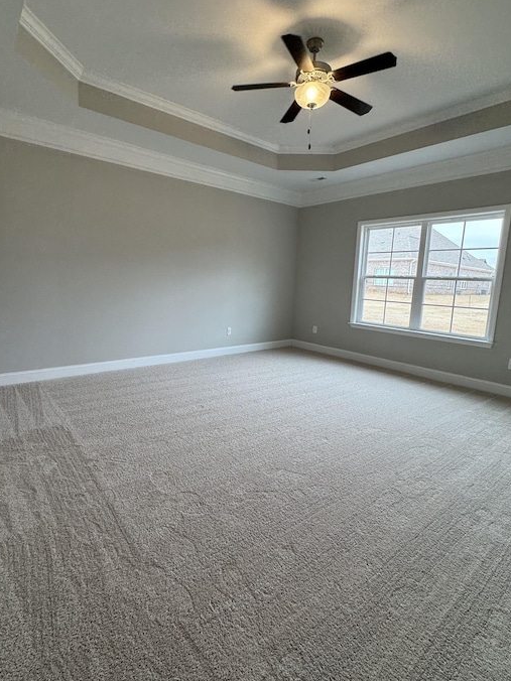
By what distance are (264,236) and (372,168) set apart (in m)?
1.90

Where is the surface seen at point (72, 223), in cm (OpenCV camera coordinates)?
(-208, -134, 377)

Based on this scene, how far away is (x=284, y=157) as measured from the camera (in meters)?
4.65

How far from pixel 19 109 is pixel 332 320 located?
4.81 meters

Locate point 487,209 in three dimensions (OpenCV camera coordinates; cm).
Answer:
(271, -155, 402)

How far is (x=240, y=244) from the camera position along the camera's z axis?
537 cm

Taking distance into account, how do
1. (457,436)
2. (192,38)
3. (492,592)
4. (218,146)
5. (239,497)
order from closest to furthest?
(492,592)
(239,497)
(192,38)
(457,436)
(218,146)

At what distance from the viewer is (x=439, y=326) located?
15.0 ft

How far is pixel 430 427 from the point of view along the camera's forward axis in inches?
122

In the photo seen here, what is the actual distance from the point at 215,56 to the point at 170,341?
3.27 m

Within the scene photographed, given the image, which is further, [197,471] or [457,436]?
[457,436]

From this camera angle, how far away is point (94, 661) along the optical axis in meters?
1.12

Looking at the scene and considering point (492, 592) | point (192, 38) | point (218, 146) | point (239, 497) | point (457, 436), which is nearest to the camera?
point (492, 592)

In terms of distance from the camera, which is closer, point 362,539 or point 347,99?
point 362,539

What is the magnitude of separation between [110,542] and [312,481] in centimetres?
119

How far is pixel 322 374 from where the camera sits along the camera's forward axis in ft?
15.1

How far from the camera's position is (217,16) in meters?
2.22

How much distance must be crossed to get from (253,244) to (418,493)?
436 centimetres

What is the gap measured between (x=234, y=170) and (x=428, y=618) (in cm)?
492

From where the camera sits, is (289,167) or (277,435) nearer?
(277,435)

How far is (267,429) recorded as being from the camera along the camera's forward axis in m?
2.91

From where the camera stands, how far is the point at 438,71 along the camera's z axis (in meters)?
2.78

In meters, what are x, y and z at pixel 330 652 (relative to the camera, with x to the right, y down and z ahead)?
(0.25, 1.05, 1.20)
